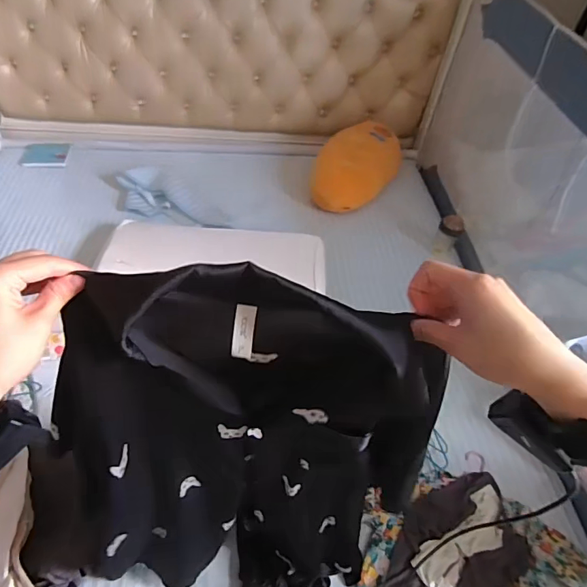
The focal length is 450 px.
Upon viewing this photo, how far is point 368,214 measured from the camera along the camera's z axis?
5.291 feet

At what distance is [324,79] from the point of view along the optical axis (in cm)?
184.2

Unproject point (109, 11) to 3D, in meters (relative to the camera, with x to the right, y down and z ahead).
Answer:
(-0.644, -0.947, 1.637)

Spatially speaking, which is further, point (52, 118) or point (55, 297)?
point (52, 118)

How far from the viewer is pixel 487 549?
2.869 feet

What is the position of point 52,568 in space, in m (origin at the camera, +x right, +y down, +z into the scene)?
(-0.425, 0.485, 0.685)

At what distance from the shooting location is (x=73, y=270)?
33.7 centimetres

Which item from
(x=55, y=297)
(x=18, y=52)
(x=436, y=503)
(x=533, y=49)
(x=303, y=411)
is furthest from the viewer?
(x=18, y=52)

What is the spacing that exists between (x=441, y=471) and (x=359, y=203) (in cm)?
94.4

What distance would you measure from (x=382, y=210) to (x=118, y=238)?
0.877m

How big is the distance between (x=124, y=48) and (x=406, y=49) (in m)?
1.007

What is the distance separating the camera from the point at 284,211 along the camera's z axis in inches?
66.23

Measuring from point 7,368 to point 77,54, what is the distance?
177.6 cm

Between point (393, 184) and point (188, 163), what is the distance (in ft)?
2.512

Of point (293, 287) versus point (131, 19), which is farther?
point (131, 19)

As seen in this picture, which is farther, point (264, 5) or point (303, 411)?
point (264, 5)

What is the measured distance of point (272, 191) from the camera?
1766 mm

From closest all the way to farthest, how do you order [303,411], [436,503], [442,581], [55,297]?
[55,297] < [303,411] < [442,581] < [436,503]

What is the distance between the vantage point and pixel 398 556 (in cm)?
85.9

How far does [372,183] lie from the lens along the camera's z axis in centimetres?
170.4

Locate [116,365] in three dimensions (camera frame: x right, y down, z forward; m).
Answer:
(-0.169, 0.069, 0.401)

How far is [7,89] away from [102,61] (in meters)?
0.381

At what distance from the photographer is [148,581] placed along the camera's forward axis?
30.11 inches
